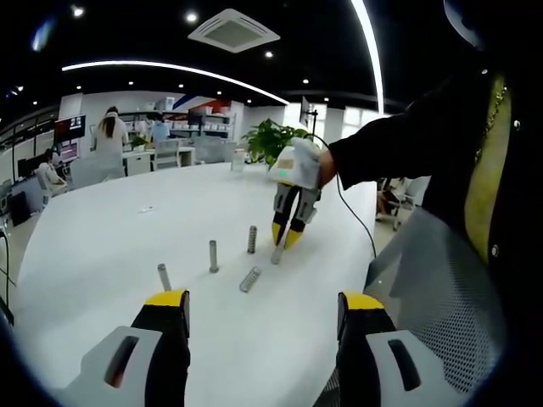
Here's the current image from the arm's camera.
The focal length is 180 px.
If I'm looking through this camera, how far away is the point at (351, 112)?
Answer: 4.27 meters
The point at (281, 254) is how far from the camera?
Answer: 0.35 meters
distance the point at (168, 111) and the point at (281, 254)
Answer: 5.63 meters
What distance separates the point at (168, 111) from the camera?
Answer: 4.10 meters
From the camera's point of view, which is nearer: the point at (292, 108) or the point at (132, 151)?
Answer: the point at (132, 151)
